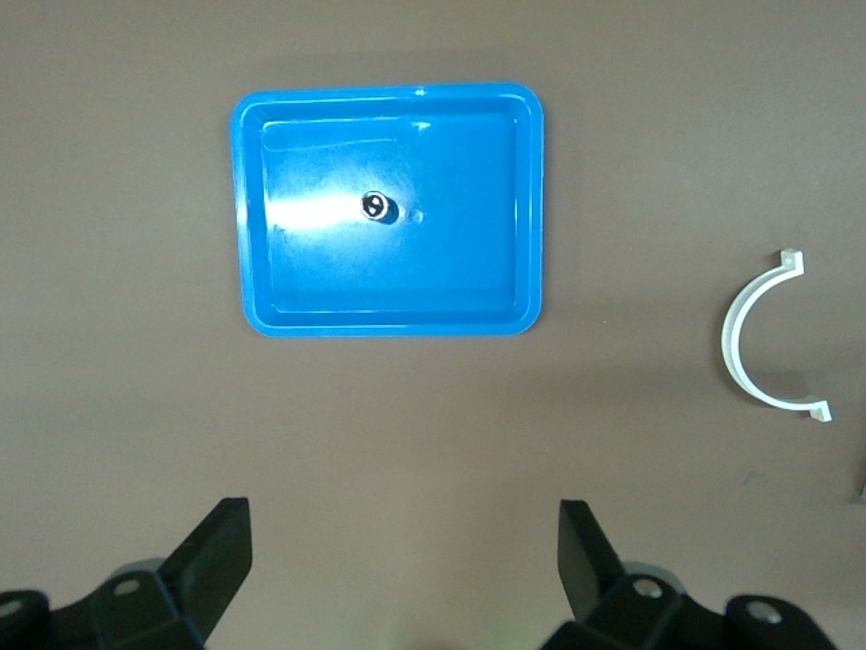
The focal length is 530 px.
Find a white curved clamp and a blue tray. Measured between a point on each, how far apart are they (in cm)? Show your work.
White curved clamp: at (792, 267), depth ~ 56.1 cm
Blue tray: at (389, 202), depth ~ 56.0 cm
Gap across the image ~ 44.0 cm
Depth gap = 56.1 - 56.0 = 0.1 cm
Straight-line distance = sqrt(gap across the image**2 + depth gap**2) = sqrt(44.0**2 + 0.1**2) = 44.0 cm
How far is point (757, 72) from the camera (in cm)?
54.8
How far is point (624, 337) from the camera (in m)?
0.602
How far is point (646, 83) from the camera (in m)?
0.555
